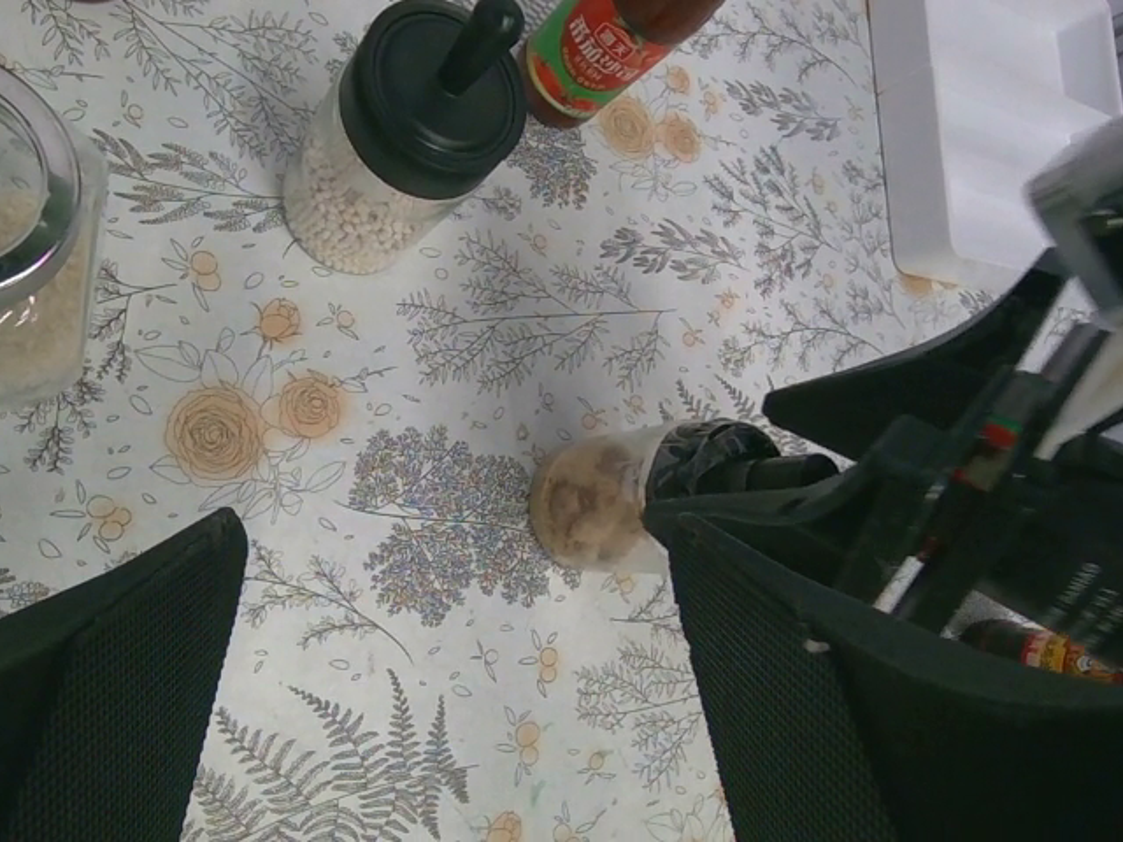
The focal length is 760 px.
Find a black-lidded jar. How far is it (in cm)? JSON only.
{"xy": [418, 123], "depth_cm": 24.5}
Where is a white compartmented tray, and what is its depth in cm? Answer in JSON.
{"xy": [995, 69], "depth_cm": 62.8}
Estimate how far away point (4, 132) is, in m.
0.208
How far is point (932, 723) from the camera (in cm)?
6.7
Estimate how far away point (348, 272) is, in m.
0.340
